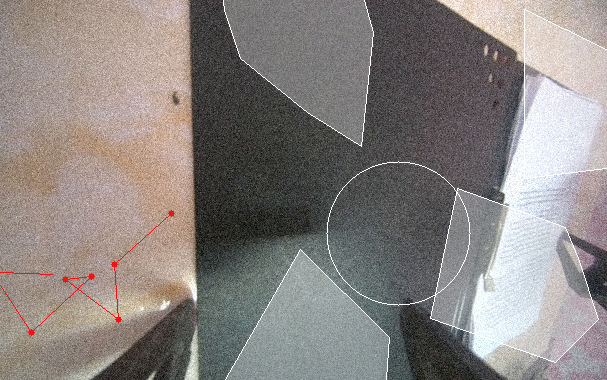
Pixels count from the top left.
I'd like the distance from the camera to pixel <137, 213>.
7.9 cm
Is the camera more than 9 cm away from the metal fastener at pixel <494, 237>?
yes
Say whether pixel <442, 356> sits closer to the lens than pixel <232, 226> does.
yes
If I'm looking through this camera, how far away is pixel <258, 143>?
9.3 cm
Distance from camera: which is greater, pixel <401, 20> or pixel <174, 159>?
pixel <401, 20>
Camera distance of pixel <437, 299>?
19.3 cm
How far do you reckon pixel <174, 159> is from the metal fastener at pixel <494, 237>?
28.7 cm
